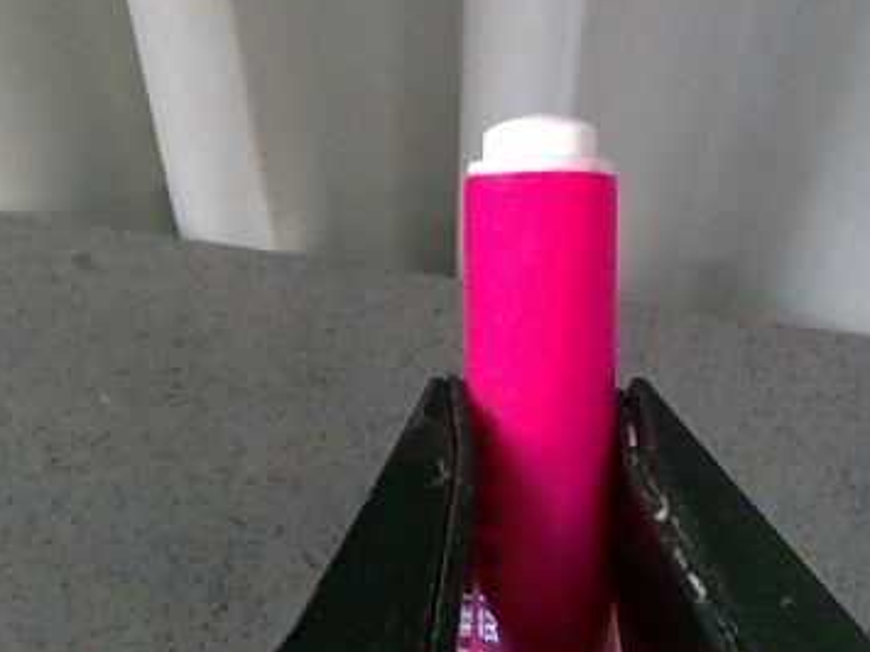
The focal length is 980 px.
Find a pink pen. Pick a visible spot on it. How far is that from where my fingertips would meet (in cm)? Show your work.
Where the fingertips would meet: at (501, 402), depth ≈ 10.0 cm
Pink pen: at (535, 648), depth ≈ 8.7 cm
Ahead = object depth - fingertip depth = 8.7 - 10.0 = -1.3 cm
Right of the fingertips ≈ 0.2 cm
Down from the fingertips ≈ 1.9 cm
Straight-line distance = √(ahead² + right² + down²) = √((-1.3)² + 0.2² + 1.9²) = 2.3 cm
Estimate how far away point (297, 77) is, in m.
0.433
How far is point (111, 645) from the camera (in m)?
0.330
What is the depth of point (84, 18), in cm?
47.7
